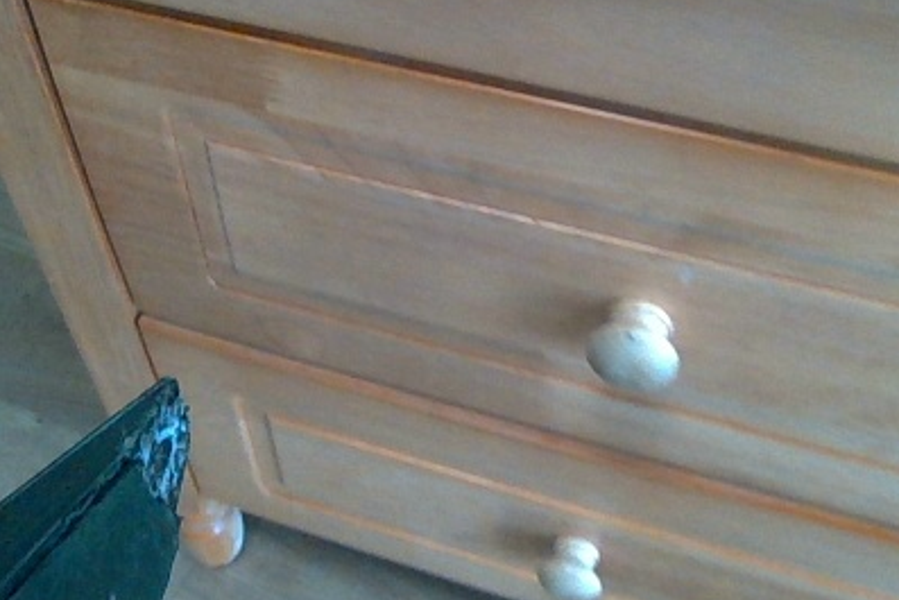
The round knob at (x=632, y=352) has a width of 2.3 cm.
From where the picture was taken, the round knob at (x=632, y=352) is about 24.4 cm away.
